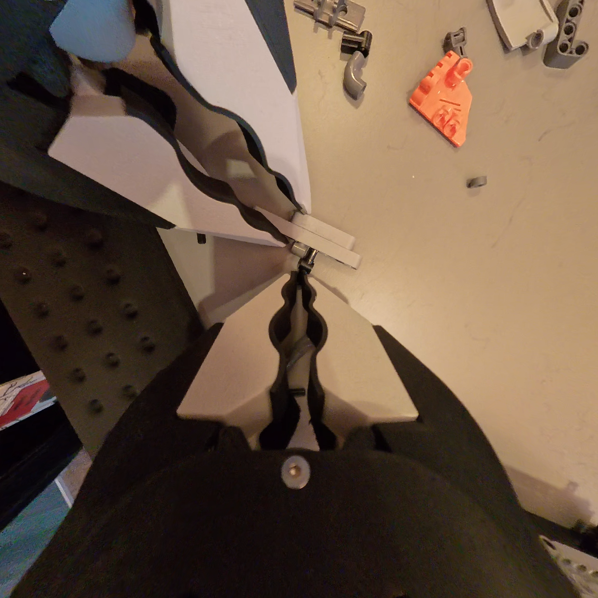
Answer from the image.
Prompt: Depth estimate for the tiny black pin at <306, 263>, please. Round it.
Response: approximately 15 cm

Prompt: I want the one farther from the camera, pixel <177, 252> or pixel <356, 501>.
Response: pixel <177, 252>

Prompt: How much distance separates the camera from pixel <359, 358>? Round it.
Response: approximately 8 cm

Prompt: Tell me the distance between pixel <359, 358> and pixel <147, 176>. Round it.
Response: approximately 9 cm

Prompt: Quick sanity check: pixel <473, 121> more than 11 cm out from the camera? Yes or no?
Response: yes

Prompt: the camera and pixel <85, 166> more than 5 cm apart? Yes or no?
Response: yes

